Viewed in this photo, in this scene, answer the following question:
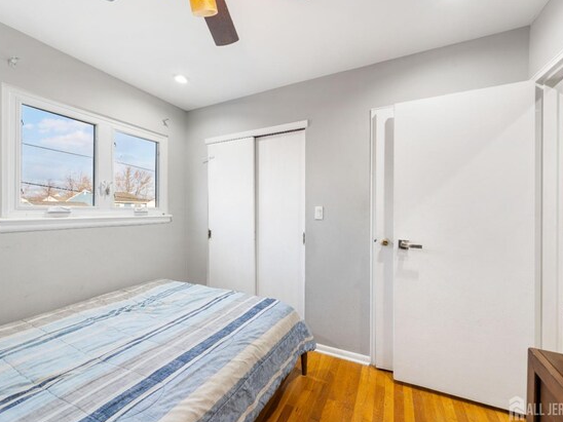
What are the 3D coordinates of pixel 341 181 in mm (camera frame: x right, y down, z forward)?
(537, -264, 2061)

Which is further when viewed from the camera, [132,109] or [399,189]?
[132,109]

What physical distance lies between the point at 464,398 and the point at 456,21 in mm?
2470

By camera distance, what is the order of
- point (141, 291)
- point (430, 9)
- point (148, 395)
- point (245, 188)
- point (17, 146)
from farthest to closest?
point (245, 188) > point (141, 291) > point (17, 146) > point (430, 9) > point (148, 395)

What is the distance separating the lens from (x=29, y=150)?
177cm

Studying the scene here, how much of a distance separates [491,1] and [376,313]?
7.16 ft

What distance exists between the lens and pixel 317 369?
6.24 feet

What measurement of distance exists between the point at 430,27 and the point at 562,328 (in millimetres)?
2026

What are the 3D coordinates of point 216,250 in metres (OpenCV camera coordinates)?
(-0.75, 0.45, 2.77)

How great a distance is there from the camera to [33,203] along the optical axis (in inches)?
70.7

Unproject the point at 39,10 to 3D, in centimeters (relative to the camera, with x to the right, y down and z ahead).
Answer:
(-149, -124, 150)

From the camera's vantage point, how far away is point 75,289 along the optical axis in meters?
1.96

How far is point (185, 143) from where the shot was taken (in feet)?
9.65

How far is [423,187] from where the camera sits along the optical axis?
5.30ft

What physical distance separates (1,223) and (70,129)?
857 millimetres

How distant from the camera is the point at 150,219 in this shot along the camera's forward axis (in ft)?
8.28

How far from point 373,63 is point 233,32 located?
124 cm

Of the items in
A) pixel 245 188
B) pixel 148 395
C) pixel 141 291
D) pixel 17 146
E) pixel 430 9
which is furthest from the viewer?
pixel 245 188

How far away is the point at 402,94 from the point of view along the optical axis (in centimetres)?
183

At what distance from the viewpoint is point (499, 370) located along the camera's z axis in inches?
56.8

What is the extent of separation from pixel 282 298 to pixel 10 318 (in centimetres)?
199

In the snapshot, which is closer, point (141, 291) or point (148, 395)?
point (148, 395)
